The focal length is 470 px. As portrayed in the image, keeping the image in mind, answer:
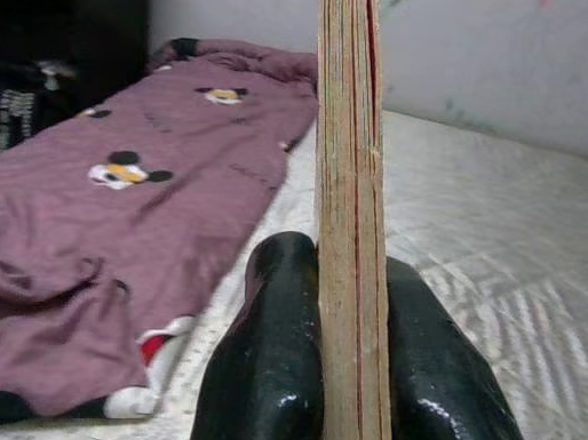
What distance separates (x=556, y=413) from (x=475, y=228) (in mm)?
408

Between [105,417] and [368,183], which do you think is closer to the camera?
[368,183]

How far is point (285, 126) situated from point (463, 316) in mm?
625

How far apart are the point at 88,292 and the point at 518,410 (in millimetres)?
494

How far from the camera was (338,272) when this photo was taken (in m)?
0.07

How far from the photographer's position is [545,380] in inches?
22.32

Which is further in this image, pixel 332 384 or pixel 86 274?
pixel 86 274

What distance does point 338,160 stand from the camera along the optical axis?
7.5 cm

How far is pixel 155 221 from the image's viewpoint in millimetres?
685

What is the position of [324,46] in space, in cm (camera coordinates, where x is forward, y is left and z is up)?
(8.6, -0.6, 3.2)

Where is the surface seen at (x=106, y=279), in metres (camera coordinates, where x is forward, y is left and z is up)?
(0.505, 0.203, -0.065)

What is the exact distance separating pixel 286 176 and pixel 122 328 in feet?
1.69

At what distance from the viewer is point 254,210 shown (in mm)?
781

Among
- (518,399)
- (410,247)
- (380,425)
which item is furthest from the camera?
(410,247)

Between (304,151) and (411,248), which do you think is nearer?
(411,248)

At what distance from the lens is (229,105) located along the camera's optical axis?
1145 millimetres

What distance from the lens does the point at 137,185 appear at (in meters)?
0.78

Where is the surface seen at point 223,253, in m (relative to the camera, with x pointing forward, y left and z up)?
(0.656, 0.099, -0.047)

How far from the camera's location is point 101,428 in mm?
431

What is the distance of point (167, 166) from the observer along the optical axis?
852mm

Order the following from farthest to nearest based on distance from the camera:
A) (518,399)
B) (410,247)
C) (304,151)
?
(304,151) > (410,247) > (518,399)

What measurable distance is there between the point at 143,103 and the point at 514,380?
93.4cm

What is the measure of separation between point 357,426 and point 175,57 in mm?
1464
